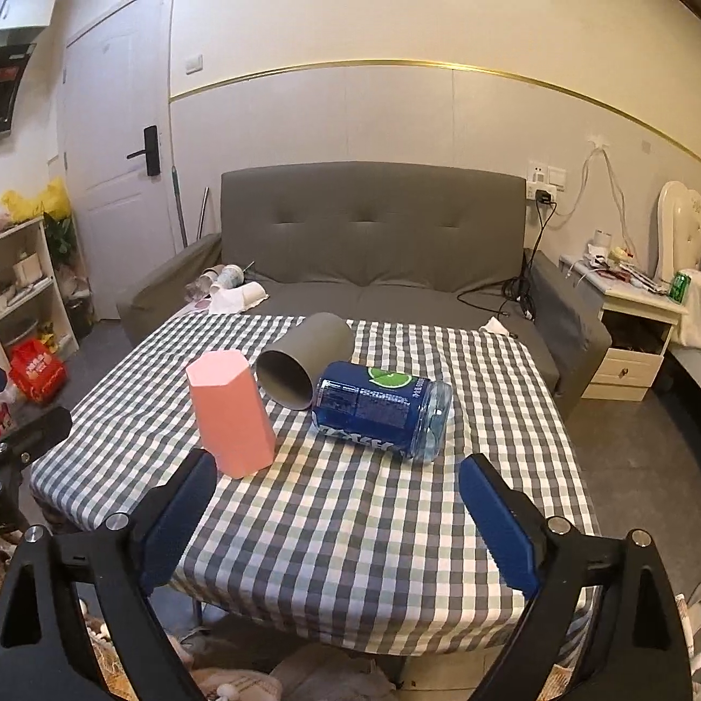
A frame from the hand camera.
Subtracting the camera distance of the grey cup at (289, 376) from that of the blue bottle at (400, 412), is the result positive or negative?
negative
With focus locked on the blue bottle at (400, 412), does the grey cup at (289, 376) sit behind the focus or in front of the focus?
behind the focus
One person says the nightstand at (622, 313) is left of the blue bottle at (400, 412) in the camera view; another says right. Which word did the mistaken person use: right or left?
left
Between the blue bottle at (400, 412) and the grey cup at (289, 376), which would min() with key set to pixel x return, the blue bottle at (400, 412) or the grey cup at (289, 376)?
the grey cup
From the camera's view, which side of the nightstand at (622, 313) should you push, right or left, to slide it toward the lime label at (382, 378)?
right
